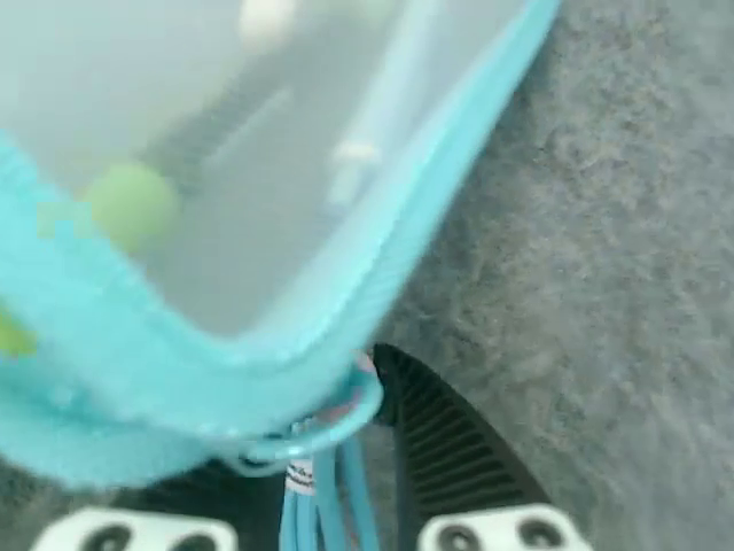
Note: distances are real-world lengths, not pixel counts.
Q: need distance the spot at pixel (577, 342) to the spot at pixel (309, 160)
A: 0.110 m.
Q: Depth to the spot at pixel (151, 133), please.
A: 0.158 m.
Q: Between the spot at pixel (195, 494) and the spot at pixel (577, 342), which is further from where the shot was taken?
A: The spot at pixel (577, 342).
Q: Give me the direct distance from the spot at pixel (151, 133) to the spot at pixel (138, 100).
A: 0.012 m.
